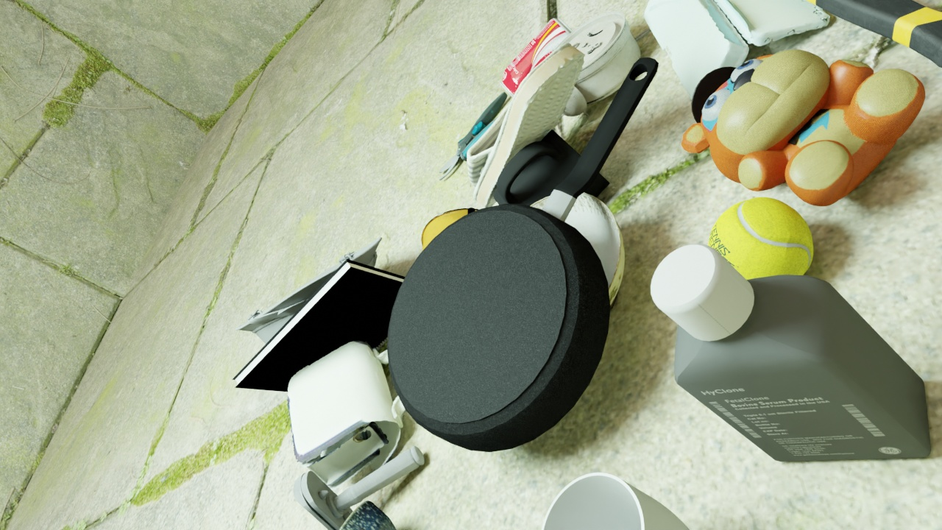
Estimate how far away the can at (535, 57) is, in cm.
84.2
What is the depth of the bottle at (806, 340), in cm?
34.5
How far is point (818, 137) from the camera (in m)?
0.441
